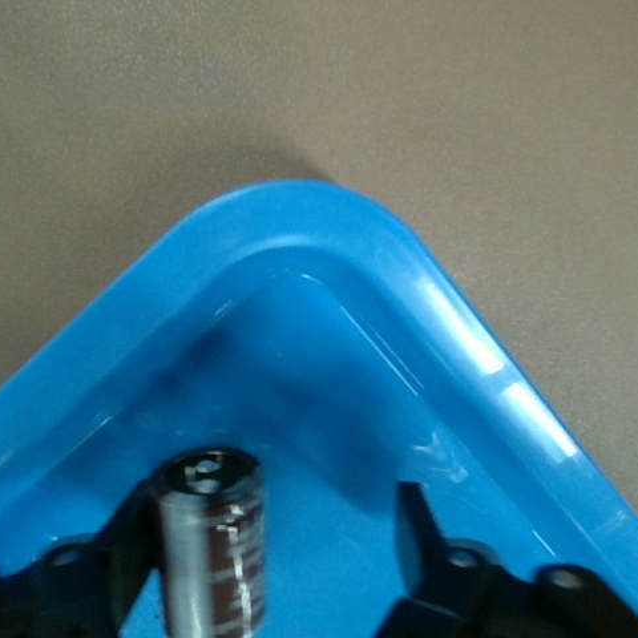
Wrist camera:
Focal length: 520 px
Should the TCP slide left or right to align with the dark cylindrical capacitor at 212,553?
Left, that's it.
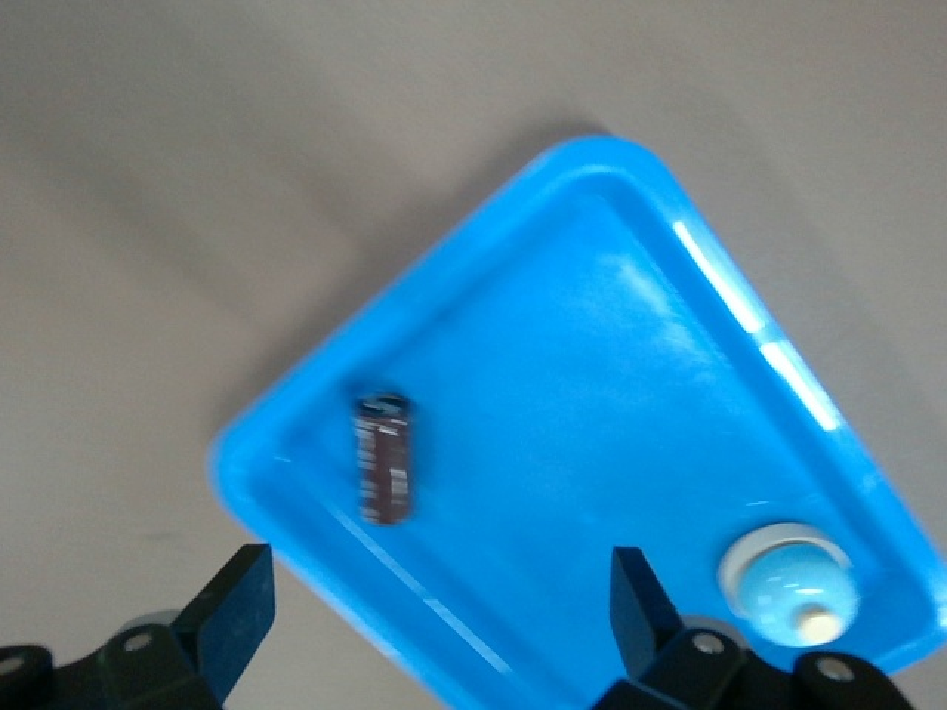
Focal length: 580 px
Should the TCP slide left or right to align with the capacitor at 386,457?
Left, that's it.
